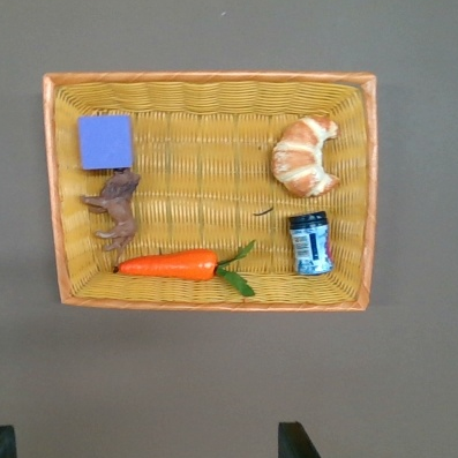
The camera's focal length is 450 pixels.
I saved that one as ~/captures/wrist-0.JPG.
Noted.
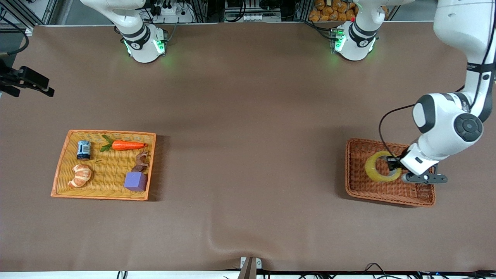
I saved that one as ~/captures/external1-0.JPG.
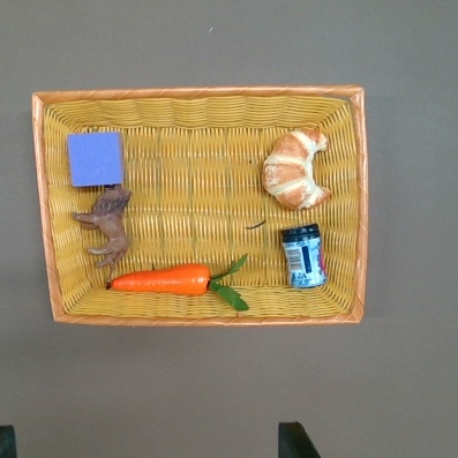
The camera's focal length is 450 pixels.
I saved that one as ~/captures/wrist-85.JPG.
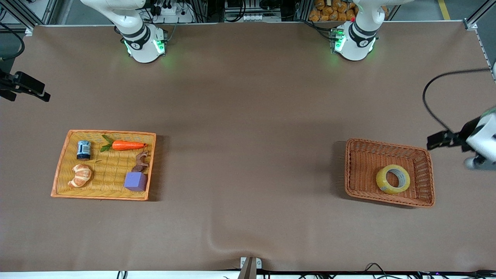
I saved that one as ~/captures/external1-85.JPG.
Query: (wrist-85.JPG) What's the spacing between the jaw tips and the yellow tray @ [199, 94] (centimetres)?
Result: 43.4
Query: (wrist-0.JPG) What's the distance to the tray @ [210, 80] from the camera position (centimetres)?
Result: 51.3
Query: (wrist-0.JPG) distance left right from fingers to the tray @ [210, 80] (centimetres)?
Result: 5.2 to the right
